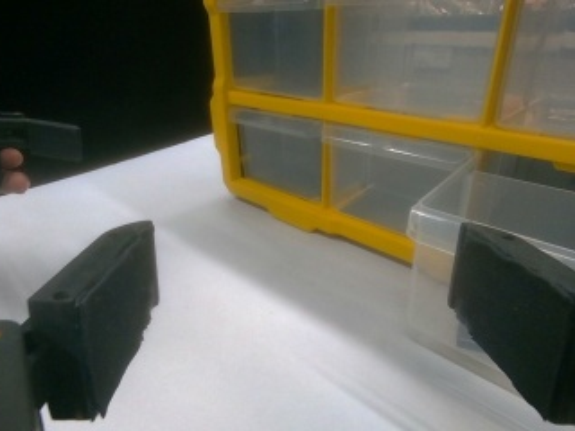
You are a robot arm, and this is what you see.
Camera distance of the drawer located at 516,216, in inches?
9.0 in

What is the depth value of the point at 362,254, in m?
0.338 m

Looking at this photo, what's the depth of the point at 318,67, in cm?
31.4 cm

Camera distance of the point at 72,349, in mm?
51 mm

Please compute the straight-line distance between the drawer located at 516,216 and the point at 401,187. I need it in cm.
9.1 cm

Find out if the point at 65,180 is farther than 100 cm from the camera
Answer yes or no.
no

